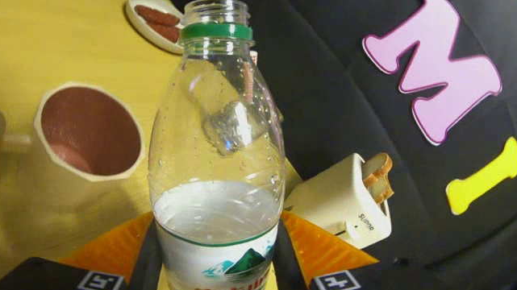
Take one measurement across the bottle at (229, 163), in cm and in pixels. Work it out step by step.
Actual size ≈ 5.8 cm
Opposite edges: (148, 163), (285, 163)
Size in pixels = 285 - 148 = 137 px
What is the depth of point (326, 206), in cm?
28.6
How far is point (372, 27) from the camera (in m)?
0.521
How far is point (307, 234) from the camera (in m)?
0.109
